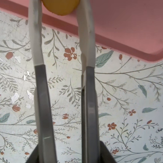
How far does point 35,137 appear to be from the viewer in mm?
224

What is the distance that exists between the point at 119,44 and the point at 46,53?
102 mm

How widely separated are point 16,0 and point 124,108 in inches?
8.93

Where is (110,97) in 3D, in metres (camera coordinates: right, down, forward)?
(0.049, 0.025, 0.222)

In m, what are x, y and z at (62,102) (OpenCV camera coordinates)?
(-0.032, 0.031, 0.204)

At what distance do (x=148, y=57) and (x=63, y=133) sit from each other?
187mm

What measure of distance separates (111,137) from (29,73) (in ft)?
0.677

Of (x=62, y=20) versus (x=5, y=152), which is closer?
(x=62, y=20)

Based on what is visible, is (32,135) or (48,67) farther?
(32,135)

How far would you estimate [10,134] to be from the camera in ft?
0.684

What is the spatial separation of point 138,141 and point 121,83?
0.158 meters

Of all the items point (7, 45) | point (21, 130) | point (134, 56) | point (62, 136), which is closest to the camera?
point (7, 45)

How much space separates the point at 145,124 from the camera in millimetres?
273

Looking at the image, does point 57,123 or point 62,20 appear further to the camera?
point 57,123

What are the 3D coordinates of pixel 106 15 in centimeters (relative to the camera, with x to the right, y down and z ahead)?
(3.1, -7.8, 15.8)

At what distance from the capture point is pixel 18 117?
0.649 ft

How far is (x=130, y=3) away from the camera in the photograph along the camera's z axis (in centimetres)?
15.8

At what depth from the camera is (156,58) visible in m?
0.195

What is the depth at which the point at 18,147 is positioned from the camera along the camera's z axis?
225mm

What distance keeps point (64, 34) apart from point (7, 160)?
24.4 centimetres

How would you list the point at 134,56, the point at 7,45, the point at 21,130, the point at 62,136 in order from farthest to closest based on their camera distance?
the point at 62,136
the point at 21,130
the point at 134,56
the point at 7,45

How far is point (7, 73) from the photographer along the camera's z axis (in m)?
0.163

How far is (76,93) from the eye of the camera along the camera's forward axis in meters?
0.203
